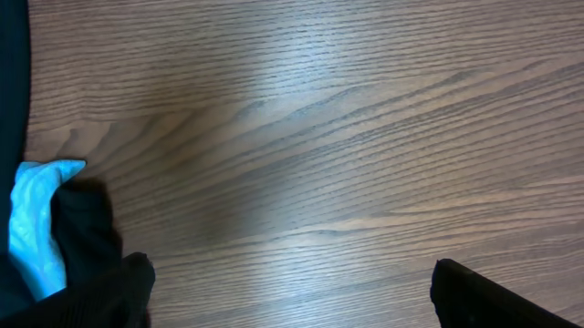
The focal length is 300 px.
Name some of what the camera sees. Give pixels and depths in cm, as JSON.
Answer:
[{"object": "shirt", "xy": [36, 219], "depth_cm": 22.2}]

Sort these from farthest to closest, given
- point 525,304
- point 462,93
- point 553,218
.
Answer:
point 553,218
point 462,93
point 525,304

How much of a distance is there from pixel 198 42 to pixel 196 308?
9.47 inches

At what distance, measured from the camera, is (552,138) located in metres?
0.288

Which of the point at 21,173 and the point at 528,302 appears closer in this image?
the point at 528,302

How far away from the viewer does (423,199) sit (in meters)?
0.286

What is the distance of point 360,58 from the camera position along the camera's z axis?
9.66 inches

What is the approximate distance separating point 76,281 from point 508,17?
42.7cm

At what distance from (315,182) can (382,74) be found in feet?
0.361

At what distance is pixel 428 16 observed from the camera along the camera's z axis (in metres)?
0.244

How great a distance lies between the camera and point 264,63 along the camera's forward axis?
237mm

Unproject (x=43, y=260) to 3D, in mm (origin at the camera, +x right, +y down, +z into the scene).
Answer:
(-196, 75, 230)

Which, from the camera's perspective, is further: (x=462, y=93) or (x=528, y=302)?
(x=462, y=93)

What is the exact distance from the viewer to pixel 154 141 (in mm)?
241

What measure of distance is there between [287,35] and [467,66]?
161mm

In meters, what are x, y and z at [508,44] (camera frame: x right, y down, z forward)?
(0.190, -0.107, 0.258)

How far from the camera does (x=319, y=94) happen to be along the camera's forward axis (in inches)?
9.78

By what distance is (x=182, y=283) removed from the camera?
275 millimetres
